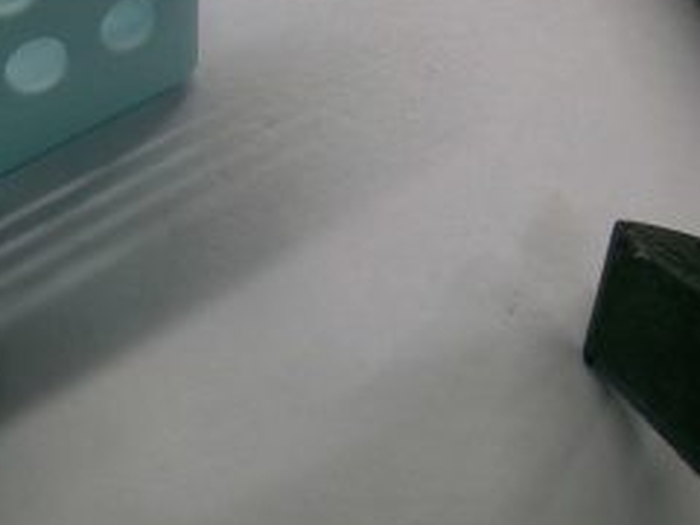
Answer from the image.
For this image, is the spot at pixel (304, 482) less than 16 cm away from the camera? Return a boolean.
Answer:
true
From the camera, how far is the pale counter at (328, 202), in cm? Number only.
Answer:
10.7
Give me the range from the camera to the spot at pixel (226, 398). Answer in cm. Number only.
Answer:
9.0
Depth estimate for the spot at pixel (538, 520), please. Answer in cm. Number only.
Answer:
9.2
Tell me which of the spot at pixel (188, 371) and the spot at pixel (456, 53) is more distant from the lens.
Answer:
spot at pixel (456, 53)
